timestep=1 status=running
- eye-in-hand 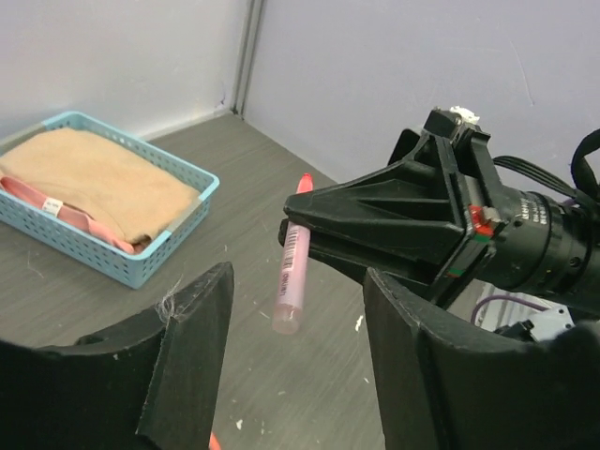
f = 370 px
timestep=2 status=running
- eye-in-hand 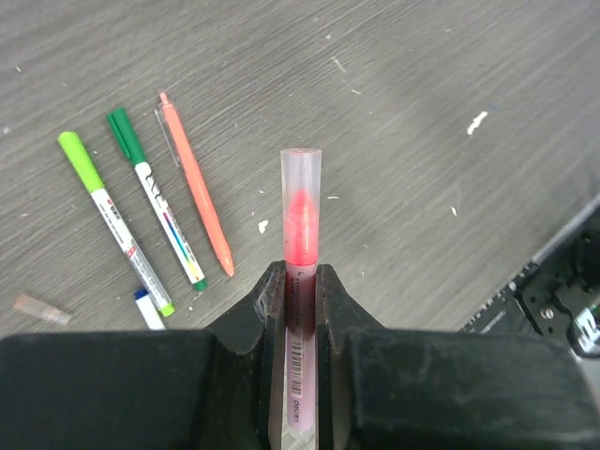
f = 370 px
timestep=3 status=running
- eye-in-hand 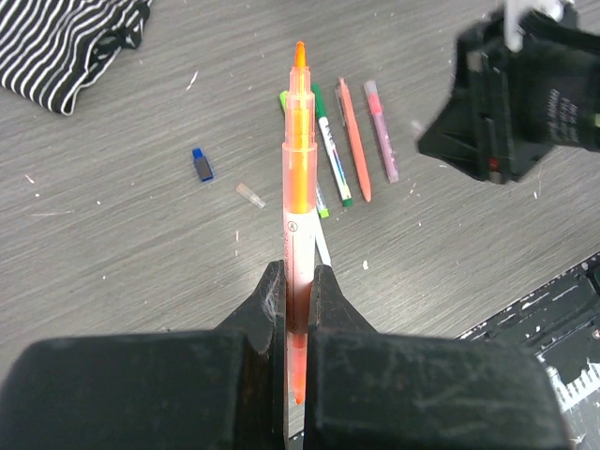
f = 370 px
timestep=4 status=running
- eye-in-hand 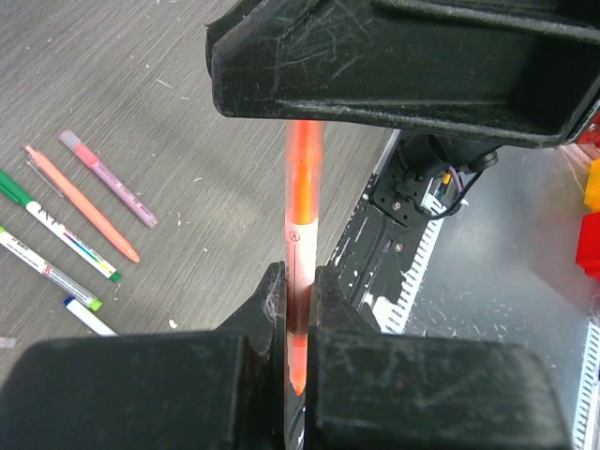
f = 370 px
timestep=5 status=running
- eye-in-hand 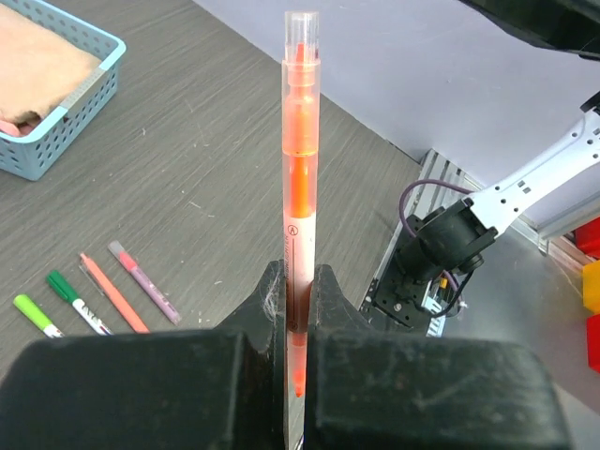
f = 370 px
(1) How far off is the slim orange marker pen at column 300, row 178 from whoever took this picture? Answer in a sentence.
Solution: The slim orange marker pen at column 300, row 178 appears at a camera distance of 10.0 centimeters.
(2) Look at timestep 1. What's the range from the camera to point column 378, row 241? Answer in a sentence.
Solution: The depth of point column 378, row 241 is 17.1 centimeters.
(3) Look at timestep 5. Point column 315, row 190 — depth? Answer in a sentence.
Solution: From the lens, point column 315, row 190 is about 10.6 centimeters away.
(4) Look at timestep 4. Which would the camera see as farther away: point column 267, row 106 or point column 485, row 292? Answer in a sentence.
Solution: Of point column 267, row 106 and point column 485, row 292, the one farther from the camera is point column 485, row 292.
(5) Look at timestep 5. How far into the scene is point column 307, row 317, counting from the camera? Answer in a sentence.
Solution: Seen from the camera, point column 307, row 317 lies at a depth of 9.0 centimeters.
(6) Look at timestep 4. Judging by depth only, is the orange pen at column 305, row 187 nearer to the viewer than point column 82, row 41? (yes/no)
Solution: Yes.
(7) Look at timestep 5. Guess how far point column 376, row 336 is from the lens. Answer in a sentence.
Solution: The camera sees point column 376, row 336 at a depth of 3.6 centimeters.
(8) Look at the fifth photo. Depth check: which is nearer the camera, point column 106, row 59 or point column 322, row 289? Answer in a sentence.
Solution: Of point column 106, row 59 and point column 322, row 289, the shallower in depth is point column 322, row 289.
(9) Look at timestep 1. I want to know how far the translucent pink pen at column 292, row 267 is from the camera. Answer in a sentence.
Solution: The camera depth at the translucent pink pen at column 292, row 267 is 15.1 centimeters.
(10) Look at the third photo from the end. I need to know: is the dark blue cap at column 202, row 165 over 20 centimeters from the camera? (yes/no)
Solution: Yes.
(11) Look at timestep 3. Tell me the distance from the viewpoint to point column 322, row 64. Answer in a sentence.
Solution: The camera sees point column 322, row 64 at a depth of 41.9 centimeters.
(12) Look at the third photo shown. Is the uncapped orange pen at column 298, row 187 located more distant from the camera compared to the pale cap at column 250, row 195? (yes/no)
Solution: No.
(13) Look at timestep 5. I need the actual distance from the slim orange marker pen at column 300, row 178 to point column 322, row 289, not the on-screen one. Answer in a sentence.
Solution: The distance of the slim orange marker pen at column 300, row 178 from point column 322, row 289 is about 3.5 centimeters.
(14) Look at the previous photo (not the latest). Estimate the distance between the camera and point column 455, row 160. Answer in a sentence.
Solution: From where the picture was taken, point column 455, row 160 is about 41.1 centimeters away.
